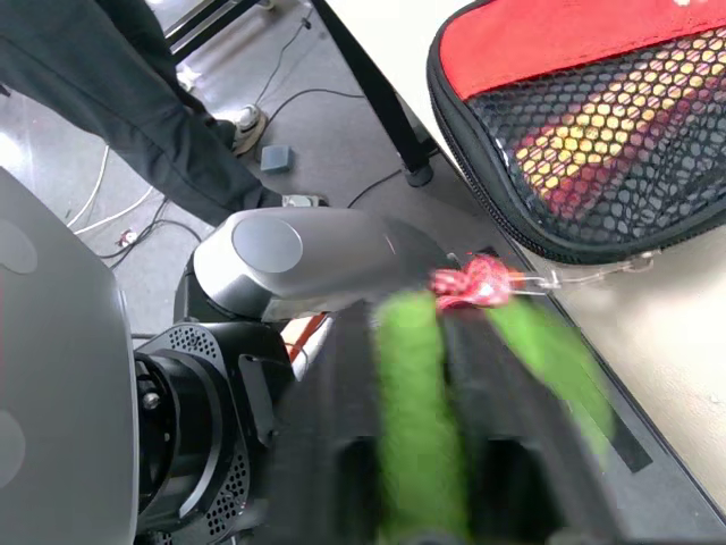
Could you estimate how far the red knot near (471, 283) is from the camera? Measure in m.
0.097 metres
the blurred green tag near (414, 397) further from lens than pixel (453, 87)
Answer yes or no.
no
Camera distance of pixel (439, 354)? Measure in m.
0.078 metres
